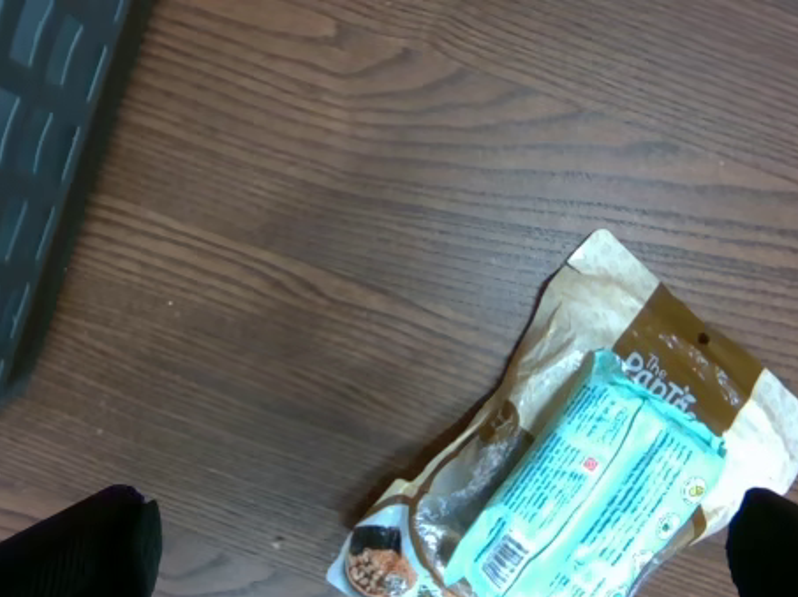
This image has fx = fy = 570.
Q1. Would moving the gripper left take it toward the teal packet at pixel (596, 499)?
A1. no

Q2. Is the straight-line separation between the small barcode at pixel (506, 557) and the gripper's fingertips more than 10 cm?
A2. yes

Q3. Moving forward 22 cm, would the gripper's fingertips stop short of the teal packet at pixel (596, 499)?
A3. no

